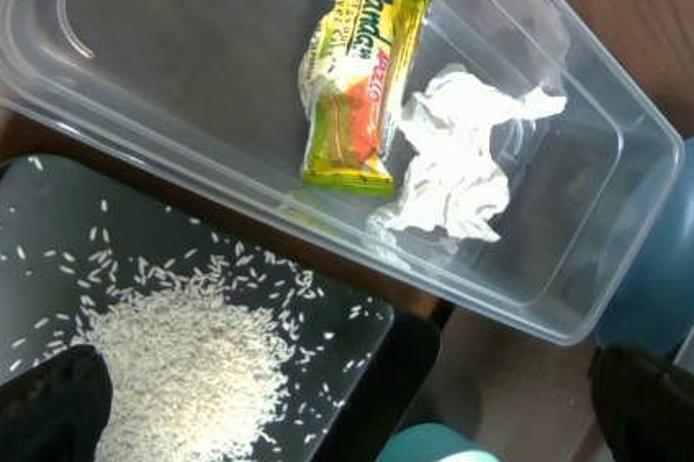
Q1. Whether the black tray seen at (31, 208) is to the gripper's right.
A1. no

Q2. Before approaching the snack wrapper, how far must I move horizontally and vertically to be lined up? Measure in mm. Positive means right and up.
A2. [4, 11]

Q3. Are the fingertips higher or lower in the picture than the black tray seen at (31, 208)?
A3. lower

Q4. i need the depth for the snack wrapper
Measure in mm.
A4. 251

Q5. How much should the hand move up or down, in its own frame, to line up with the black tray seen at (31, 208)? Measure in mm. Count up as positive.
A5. -42

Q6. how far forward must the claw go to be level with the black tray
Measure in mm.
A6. 137

